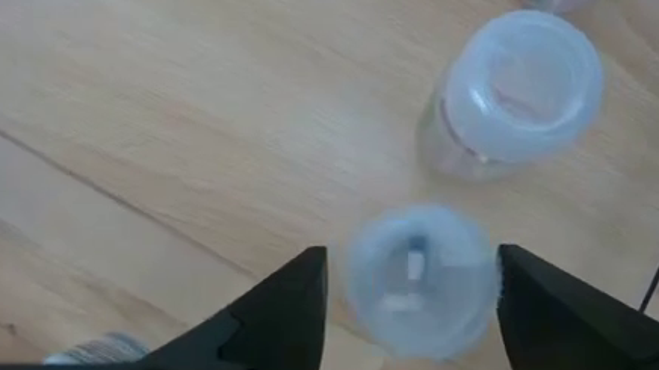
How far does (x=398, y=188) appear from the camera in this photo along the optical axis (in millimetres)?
306

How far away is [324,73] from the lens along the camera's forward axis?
31.7 centimetres

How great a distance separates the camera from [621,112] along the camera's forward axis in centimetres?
30.3

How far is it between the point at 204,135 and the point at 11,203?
0.415 feet

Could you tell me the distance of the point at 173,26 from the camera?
325mm

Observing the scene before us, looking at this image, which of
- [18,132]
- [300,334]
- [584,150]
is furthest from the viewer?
[18,132]

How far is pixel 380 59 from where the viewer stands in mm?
316

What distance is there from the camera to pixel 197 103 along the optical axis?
0.319 m

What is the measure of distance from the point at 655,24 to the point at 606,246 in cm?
15.0

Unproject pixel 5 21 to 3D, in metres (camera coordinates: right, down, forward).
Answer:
(-0.209, -0.105, 0.331)

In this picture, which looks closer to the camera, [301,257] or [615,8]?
[301,257]

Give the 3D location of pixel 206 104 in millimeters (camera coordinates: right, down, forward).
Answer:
(-77, -51, 318)

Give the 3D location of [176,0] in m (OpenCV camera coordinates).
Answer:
(-0.099, -0.119, 0.327)

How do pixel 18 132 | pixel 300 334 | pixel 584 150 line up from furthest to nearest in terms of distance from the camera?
1. pixel 18 132
2. pixel 584 150
3. pixel 300 334

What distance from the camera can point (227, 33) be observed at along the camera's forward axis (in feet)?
1.058

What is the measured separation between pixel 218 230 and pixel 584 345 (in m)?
0.264

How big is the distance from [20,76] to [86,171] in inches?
3.02

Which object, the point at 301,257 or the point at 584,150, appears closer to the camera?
the point at 301,257

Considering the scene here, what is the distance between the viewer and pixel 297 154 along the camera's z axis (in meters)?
0.312

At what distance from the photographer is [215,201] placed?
12.26 inches

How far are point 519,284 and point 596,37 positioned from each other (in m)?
0.286

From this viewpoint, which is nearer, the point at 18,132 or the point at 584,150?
the point at 584,150

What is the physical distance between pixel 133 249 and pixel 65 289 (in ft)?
0.155
